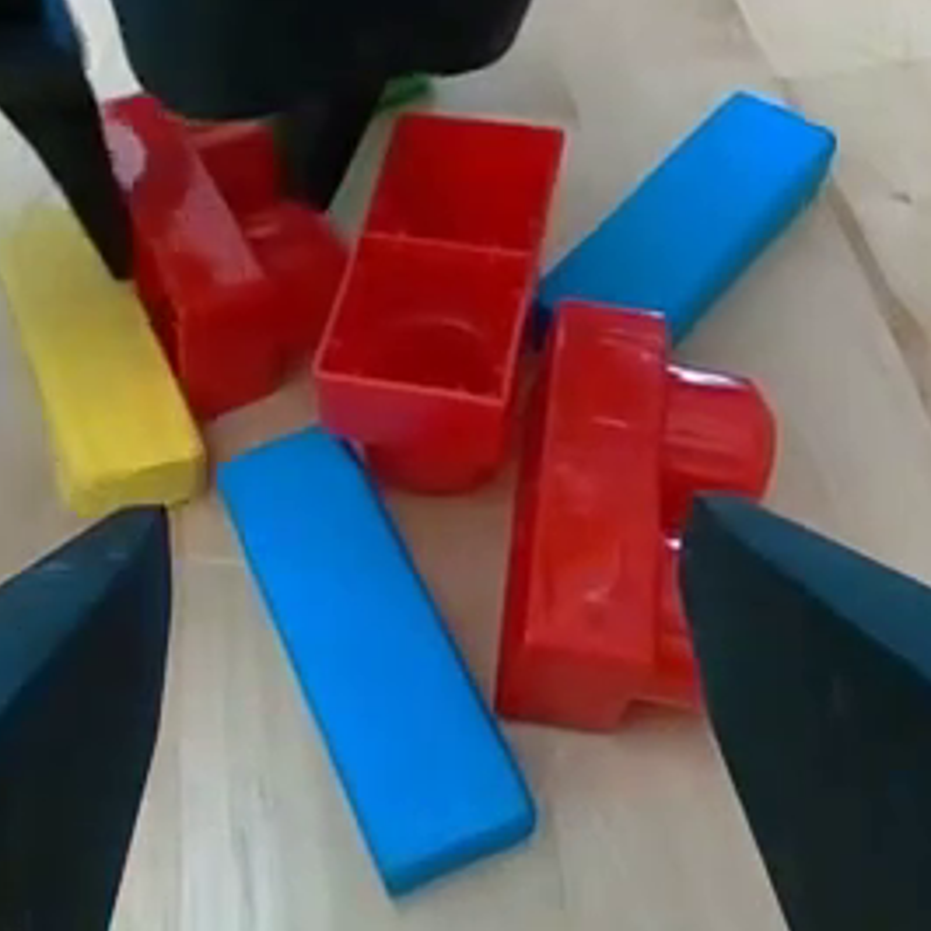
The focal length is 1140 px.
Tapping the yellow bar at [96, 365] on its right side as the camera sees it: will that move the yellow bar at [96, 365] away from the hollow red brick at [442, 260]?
Yes.
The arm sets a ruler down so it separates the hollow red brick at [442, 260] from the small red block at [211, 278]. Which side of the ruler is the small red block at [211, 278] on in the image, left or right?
Left.
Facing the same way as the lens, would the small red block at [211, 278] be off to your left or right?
Left.
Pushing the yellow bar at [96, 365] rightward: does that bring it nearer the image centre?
Yes.
